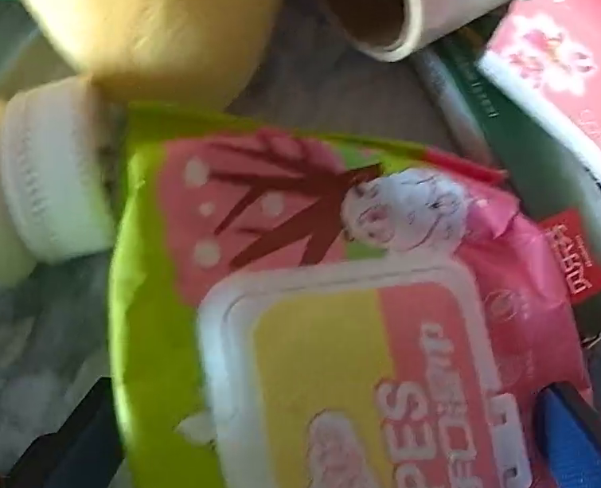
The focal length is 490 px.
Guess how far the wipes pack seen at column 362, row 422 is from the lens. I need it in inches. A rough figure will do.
3 inches
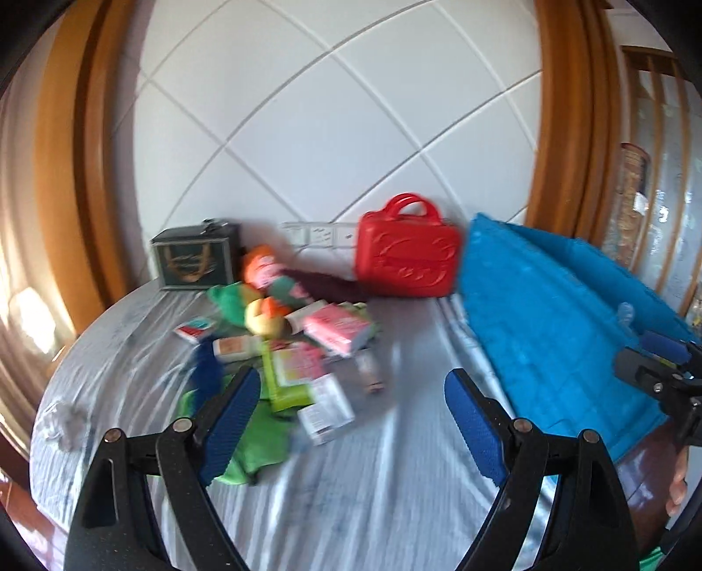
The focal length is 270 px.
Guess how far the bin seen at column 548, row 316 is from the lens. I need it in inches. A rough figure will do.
13 inches
